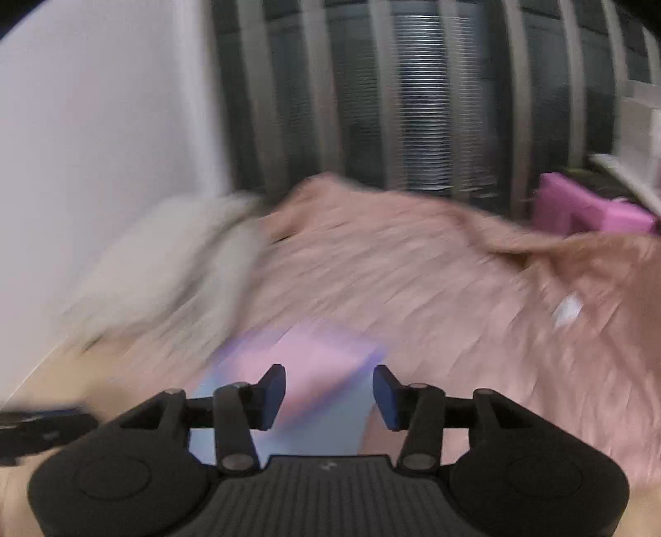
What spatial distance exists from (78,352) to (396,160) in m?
0.65

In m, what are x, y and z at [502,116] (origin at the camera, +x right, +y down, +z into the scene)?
(0.367, -0.386, 0.478)

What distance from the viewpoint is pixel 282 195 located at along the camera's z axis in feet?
2.27

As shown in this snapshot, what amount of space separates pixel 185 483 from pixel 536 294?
308mm

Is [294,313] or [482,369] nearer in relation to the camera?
[482,369]

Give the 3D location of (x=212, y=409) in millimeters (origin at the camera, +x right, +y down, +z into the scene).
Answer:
(-34, 32, 85)

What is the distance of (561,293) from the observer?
22.0 cm

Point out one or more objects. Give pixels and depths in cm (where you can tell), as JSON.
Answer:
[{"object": "magenta box", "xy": [578, 207], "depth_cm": 27.5}, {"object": "barred window", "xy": [413, 91]}, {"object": "rumpled pink blanket", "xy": [434, 281], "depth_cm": 30.1}]

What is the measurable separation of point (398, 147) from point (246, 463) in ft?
2.11

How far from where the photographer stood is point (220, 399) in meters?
0.09

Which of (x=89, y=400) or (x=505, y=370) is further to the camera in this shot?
(x=89, y=400)

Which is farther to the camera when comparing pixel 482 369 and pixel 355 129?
pixel 355 129

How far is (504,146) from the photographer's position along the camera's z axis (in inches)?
19.95

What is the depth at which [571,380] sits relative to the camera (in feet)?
0.51

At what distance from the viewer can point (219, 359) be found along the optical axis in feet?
0.81

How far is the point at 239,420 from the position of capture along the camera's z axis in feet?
0.25

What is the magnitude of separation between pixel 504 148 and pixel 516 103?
10.9 cm

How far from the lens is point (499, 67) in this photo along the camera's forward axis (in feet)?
1.37
